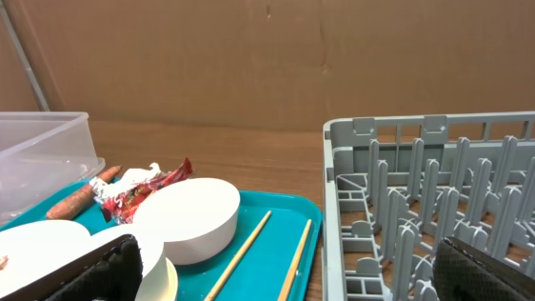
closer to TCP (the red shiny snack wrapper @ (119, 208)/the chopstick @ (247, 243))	The chopstick.
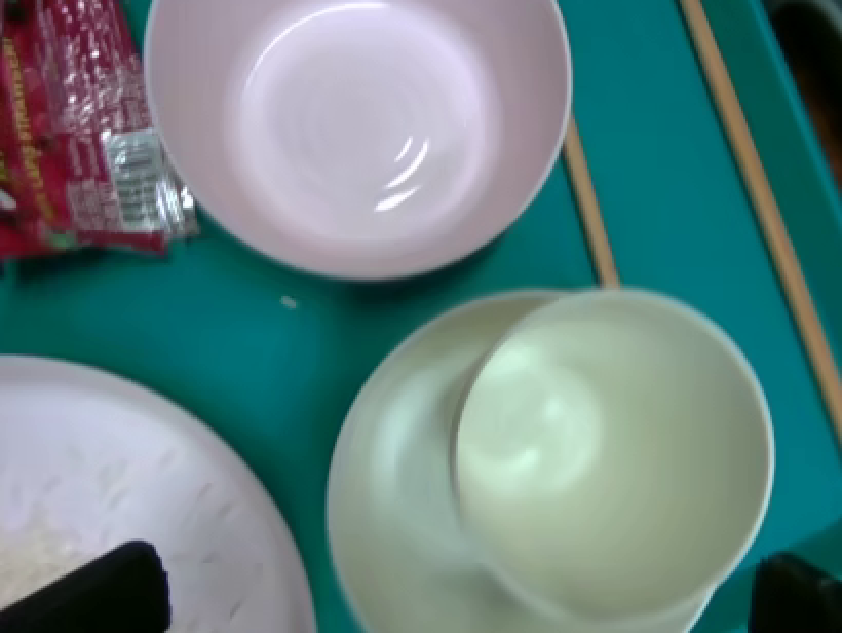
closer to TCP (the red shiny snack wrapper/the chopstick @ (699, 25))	The red shiny snack wrapper.
